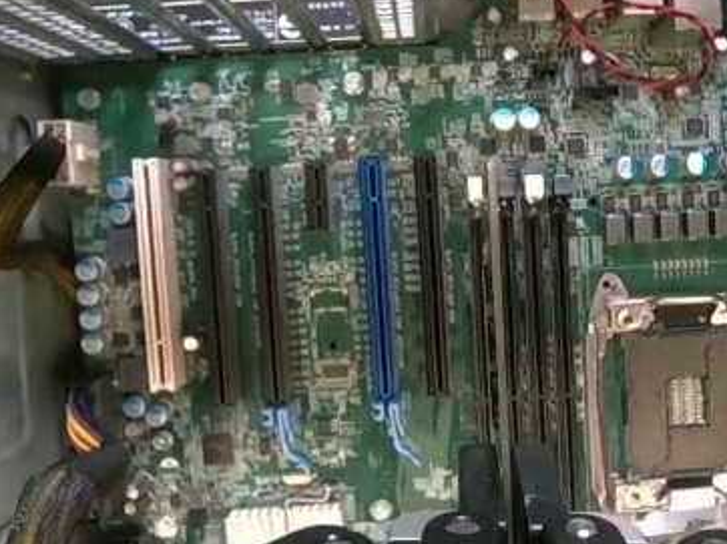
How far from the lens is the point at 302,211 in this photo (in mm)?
307

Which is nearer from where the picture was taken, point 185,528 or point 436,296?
point 436,296

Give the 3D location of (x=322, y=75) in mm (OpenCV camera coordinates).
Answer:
(-15, -75, 303)

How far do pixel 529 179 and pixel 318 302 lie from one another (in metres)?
0.094

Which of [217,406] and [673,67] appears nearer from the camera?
[673,67]

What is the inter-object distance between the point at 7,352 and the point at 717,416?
261 millimetres

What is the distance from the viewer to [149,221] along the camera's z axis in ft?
0.975

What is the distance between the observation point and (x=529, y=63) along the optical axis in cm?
29.5

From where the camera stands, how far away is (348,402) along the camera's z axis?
311 millimetres

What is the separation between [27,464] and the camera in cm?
29.1

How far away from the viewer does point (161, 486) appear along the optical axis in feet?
1.047

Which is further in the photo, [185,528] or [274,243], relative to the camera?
[185,528]

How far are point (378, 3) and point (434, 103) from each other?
0.232 feet

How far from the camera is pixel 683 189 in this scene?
11.54 inches

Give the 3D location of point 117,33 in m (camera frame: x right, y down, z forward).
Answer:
(-0.080, -0.079, 0.267)

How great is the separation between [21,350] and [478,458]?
0.201 m

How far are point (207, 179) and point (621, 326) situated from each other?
0.165 metres

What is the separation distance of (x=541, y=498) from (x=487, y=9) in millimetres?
216

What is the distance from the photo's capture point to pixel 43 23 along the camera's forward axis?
24.5 centimetres

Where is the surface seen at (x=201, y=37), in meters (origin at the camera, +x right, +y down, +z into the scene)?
(-0.056, -0.082, 0.280)

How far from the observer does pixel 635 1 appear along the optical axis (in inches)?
10.35
